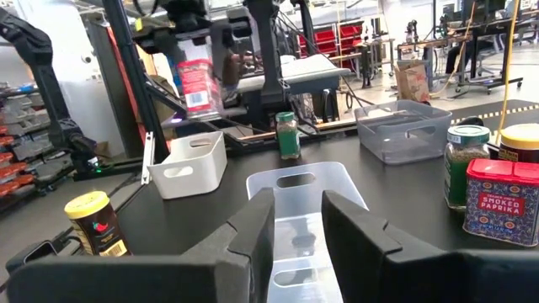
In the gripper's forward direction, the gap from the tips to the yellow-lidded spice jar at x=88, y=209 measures 0.199m.
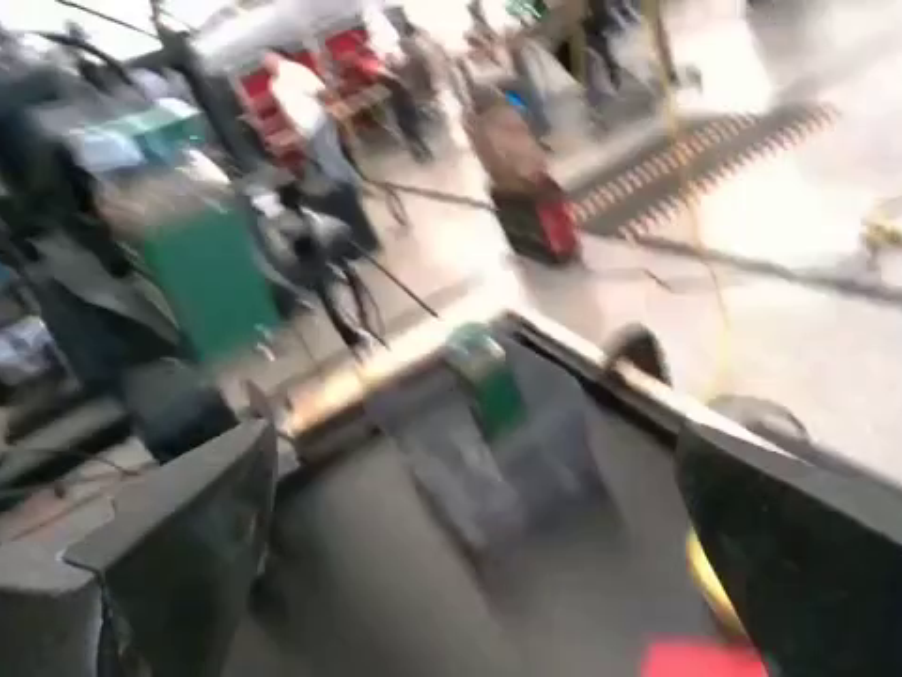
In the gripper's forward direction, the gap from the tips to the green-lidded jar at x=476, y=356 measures 0.399m.
